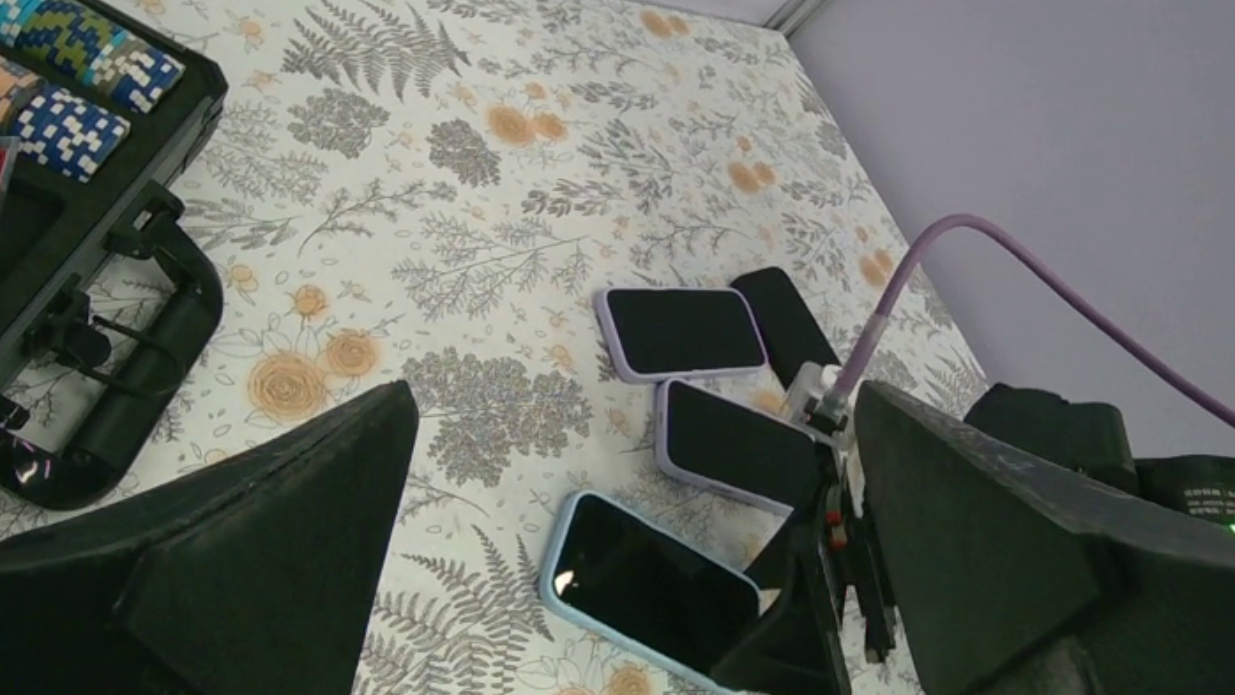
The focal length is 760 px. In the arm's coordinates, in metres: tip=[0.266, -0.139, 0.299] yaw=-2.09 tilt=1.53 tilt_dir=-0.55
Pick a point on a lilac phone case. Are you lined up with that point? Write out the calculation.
Lilac phone case: pixel (675, 471)
Where the gripper would land if lowered straight down: (282, 666)
Offset right in the picture ≈ 0.217 m
Offset up in the picture ≈ 0.146 m
Picture right, in the arm's axes = (cos(yaw), sin(yaw)) = (cos(-2.09), sin(-2.09)) = (-0.496, -0.868)
Picture up, in the arm's axes = (-sin(yaw), cos(yaw)) = (0.868, -0.496)
Move = offset right × picture right + offset up × picture up = 0.217 × (-0.496, -0.868) + 0.146 × (0.868, -0.496) = (0.019, -0.261) m
Target = tip + move = (0.266, -0.139) + (0.019, -0.261) = (0.285, -0.400) m
Distance to move = √(0.019² + (-0.261)²) = 0.262 m
Lined up (within 0.02 m)? 0.262 ≥ 0.02, so no
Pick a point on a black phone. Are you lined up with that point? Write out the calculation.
Black phone: pixel (732, 451)
Where the gripper would land if lowered straight down: (282, 666)
Offset right in the picture ≈ 0.266 m
Offset up in the picture ≈ 0.172 m
Picture right, in the arm's axes = (cos(yaw), sin(yaw)) = (cos(-2.09), sin(-2.09)) = (-0.496, -0.868)
Picture up, in the arm's axes = (-sin(yaw), cos(yaw)) = (0.868, -0.496)
Move = offset right × picture right + offset up × picture up = 0.266 × (-0.496, -0.868) + 0.172 × (0.868, -0.496) = (0.017, -0.316) m
Target = tip + move = (0.266, -0.139) + (0.017, -0.316) = (0.283, -0.455) m
Distance to move = √(0.017² + (-0.316)²) = 0.316 m
Lined up (within 0.02 m)? 0.316 ≥ 0.02, so no
